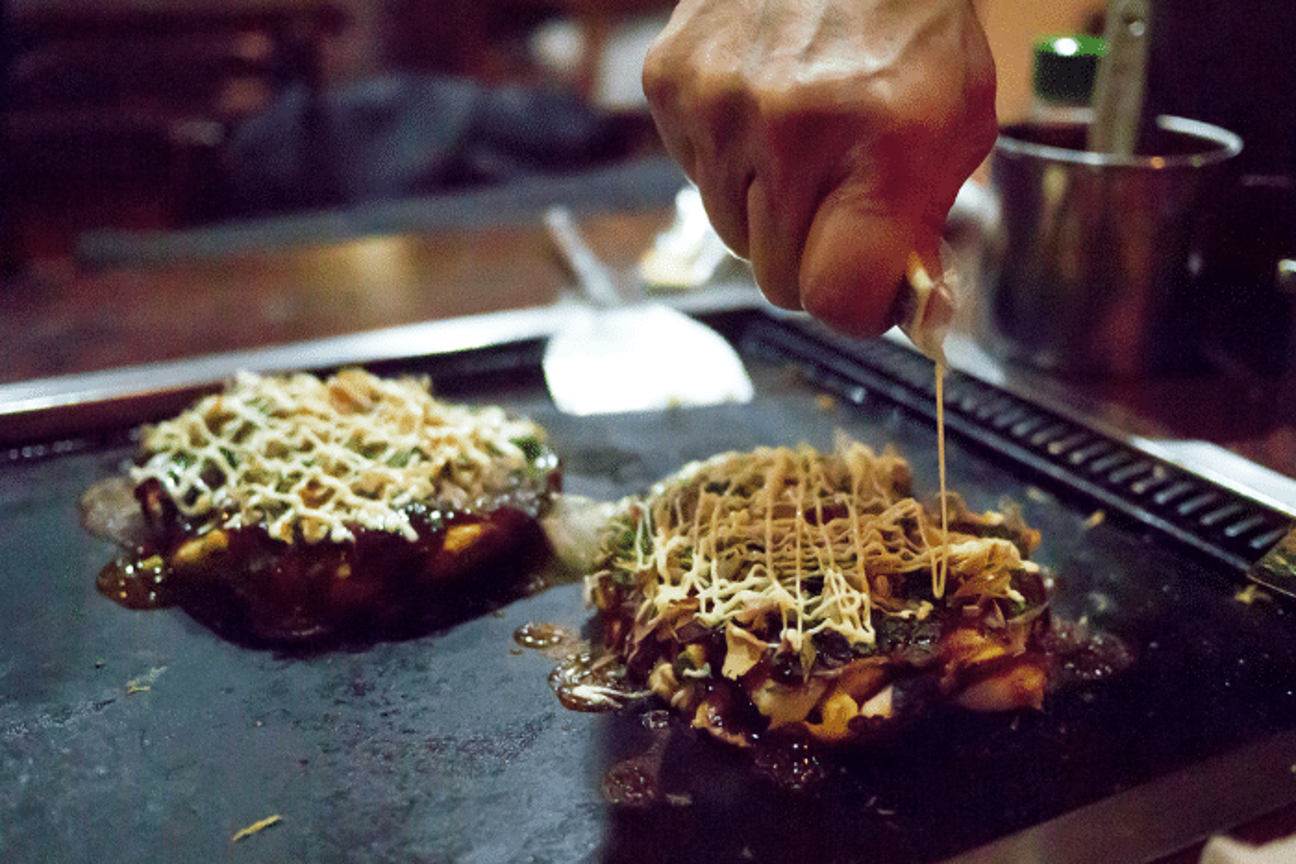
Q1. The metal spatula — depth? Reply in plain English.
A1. The metal spatula appears at a camera distance of 764 mm.

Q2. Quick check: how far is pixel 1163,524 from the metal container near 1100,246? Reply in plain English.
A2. Measured point to point, pixel 1163,524 and the metal container near 1100,246 are 149 mm apart.

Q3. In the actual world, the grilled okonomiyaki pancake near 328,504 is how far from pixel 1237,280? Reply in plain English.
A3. Going straight from the grilled okonomiyaki pancake near 328,504 to pixel 1237,280 covers 421 mm.

